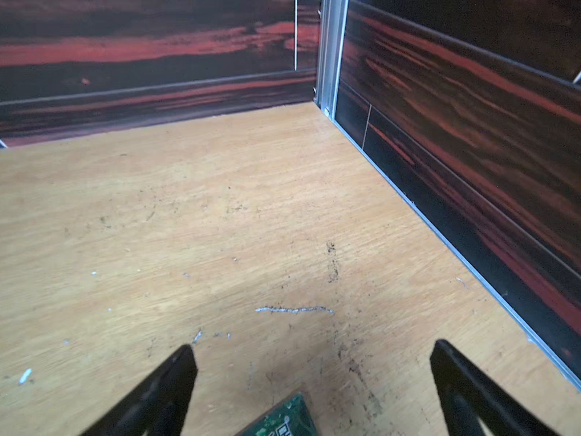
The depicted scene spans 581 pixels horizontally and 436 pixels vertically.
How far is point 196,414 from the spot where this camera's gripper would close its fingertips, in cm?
12.0

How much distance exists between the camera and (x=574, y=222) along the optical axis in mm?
192

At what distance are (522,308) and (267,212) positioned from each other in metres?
0.29

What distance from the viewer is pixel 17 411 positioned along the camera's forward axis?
169 mm

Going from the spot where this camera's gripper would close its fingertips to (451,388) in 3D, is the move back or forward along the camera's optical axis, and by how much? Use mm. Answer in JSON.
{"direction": "back", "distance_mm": 28}

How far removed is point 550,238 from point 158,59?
0.53 meters

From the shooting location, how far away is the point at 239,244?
253 mm

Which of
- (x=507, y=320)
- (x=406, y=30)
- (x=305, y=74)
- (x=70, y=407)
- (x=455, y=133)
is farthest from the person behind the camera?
(x=305, y=74)

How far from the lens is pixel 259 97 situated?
467 millimetres

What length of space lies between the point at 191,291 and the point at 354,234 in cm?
16.8

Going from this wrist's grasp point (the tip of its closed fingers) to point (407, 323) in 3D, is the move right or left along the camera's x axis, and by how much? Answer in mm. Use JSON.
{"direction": "right", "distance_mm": 92}

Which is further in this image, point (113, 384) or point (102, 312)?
point (102, 312)

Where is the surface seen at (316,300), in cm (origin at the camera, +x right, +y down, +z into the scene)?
(2.3, 6.7, 21.4)

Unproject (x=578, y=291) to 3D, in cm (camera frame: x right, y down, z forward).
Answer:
(25.7, 6.1, 19.9)

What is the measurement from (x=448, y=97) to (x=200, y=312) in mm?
339

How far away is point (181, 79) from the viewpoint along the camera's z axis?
404 millimetres

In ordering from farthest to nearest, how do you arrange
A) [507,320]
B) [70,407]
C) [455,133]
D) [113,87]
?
[113,87] > [455,133] > [507,320] > [70,407]

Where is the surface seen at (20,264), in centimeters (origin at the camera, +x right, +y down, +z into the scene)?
(-24.3, 3.9, 23.9)

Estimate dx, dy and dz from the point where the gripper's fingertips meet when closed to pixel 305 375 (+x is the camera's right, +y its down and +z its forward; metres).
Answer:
(0.004, 0.057, 0.082)

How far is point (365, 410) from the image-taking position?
0.16 m

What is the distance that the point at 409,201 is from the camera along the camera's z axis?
0.36 m

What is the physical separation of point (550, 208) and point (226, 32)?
1.510 ft

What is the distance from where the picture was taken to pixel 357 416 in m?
0.16

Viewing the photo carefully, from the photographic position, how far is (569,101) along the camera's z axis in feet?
0.58

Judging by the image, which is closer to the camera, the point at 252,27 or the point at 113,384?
the point at 113,384

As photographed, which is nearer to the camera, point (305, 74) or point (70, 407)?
point (70, 407)

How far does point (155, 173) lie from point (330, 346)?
287 millimetres
